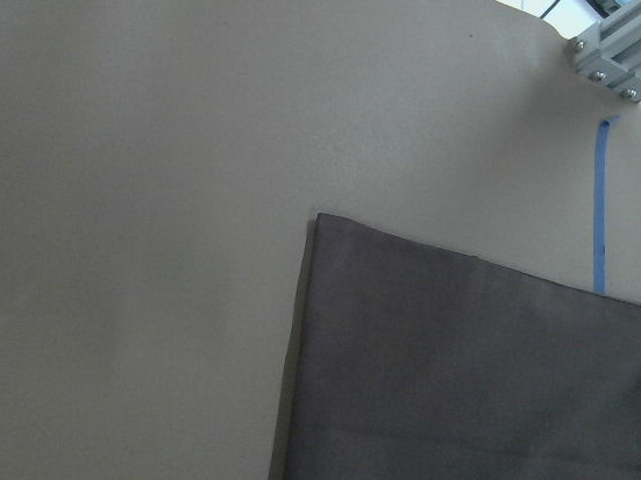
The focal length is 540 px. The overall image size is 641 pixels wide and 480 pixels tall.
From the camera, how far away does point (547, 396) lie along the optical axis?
316 mm

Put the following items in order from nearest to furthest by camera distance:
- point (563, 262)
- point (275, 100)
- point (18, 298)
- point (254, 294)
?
point (18, 298) < point (254, 294) < point (275, 100) < point (563, 262)

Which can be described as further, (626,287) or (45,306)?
(626,287)

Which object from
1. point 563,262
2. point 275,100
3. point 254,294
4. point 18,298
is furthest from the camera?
point 563,262

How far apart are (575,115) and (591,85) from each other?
0.036 m

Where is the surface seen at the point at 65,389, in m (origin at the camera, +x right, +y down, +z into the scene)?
(-0.105, 0.062, 0.223)

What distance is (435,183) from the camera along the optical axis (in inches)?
12.94

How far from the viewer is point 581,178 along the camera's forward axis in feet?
1.249

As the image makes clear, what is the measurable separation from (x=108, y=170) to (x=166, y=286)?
6.1 centimetres

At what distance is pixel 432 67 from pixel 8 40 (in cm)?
24.0

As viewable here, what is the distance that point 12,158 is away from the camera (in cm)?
23.9

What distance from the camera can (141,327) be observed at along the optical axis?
24.1 cm

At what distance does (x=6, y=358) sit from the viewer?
218 mm

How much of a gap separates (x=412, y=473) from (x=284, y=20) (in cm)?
25.9

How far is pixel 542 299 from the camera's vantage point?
0.335m

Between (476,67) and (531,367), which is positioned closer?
(531,367)

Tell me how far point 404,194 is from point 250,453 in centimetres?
16.5

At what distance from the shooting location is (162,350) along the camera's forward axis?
24.1 cm

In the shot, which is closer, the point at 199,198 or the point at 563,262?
the point at 199,198

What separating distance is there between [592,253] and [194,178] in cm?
26.8

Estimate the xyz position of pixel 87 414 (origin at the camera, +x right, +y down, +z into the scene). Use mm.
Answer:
(-96, 72, 223)

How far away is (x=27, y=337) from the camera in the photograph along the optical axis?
0.730 ft

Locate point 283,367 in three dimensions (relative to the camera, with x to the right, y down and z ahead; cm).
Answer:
(-1.8, 6.2, 26.1)
